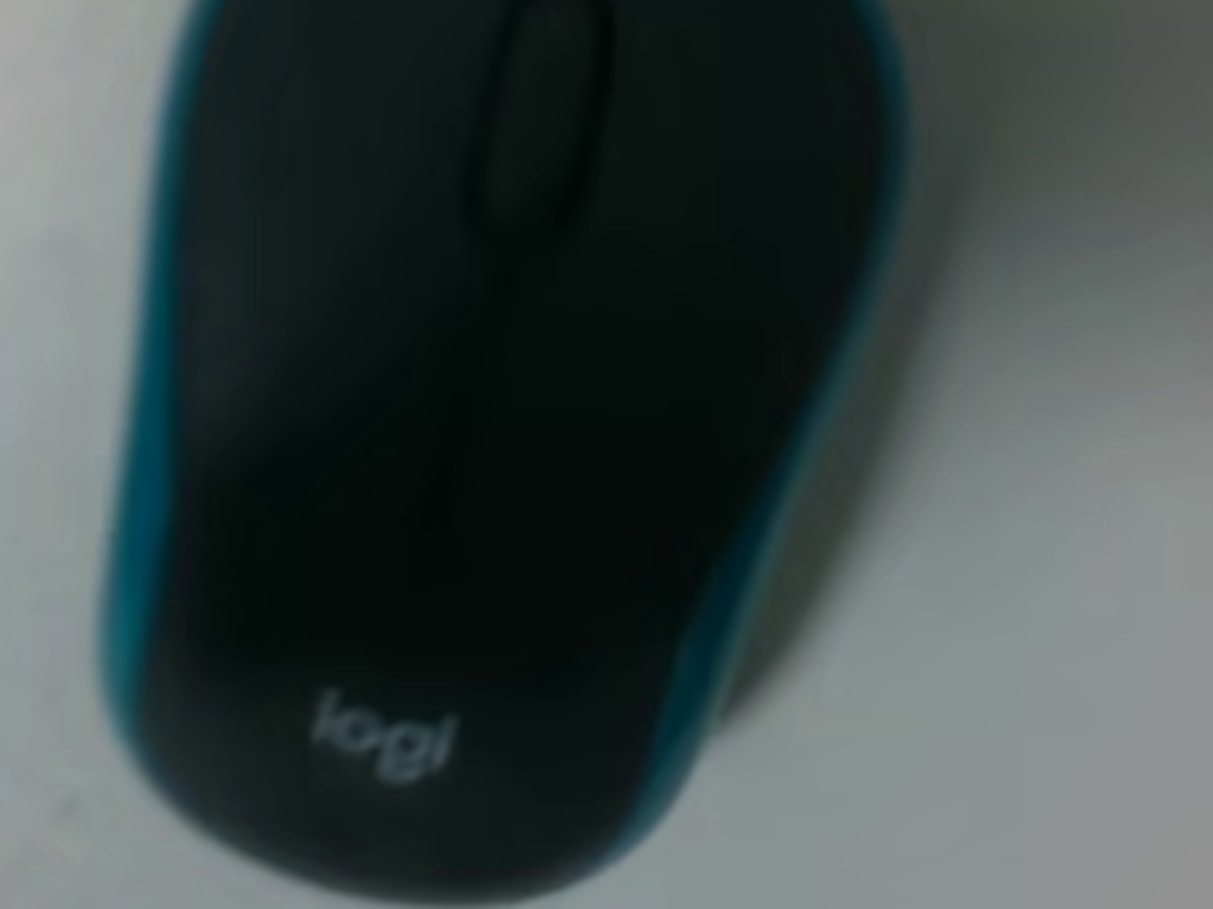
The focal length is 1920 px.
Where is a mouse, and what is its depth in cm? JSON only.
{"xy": [532, 161], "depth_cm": 14.5}
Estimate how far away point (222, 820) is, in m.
0.17
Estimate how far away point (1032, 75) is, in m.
0.17
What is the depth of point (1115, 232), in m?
0.17
